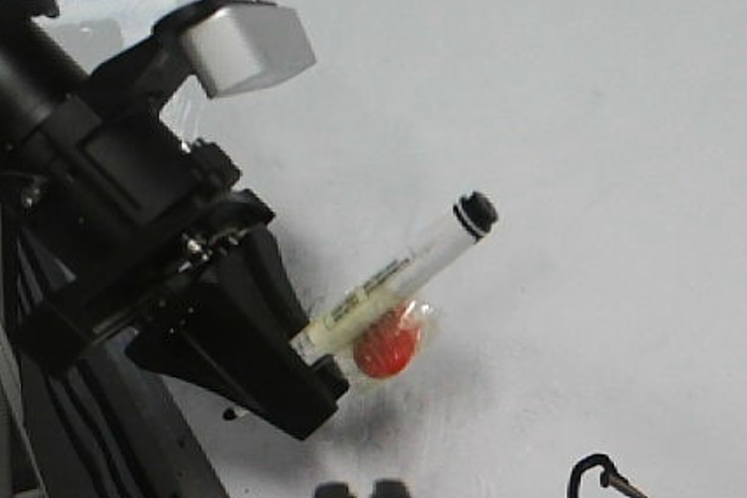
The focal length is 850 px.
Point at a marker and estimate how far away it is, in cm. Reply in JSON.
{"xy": [473, 215], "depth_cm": 28.5}
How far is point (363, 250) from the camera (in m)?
0.413
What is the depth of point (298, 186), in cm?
45.8
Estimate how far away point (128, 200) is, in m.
0.291
